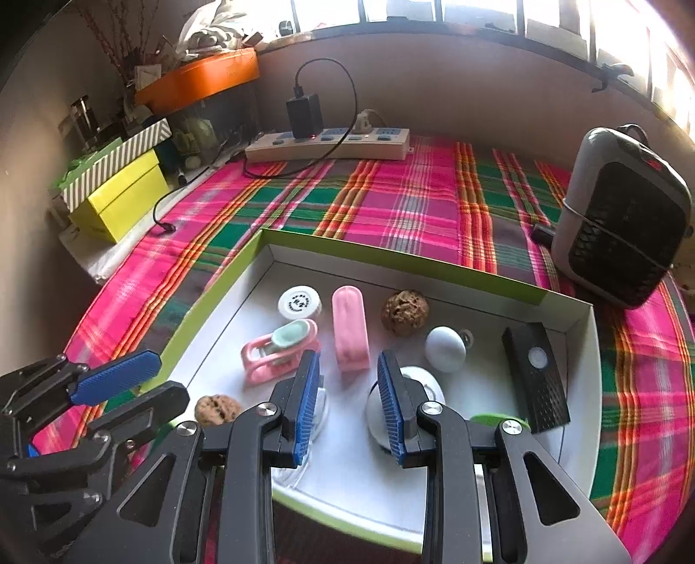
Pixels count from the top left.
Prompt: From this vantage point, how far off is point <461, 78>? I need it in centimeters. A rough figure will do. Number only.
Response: 30

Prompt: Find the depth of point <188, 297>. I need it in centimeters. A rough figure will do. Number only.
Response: 21

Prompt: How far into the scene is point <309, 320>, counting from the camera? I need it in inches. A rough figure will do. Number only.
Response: 6

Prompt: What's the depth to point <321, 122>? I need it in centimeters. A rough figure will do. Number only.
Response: 36

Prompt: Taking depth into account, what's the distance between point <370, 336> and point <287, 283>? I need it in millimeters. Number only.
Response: 78

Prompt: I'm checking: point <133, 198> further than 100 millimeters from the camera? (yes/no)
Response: Yes.

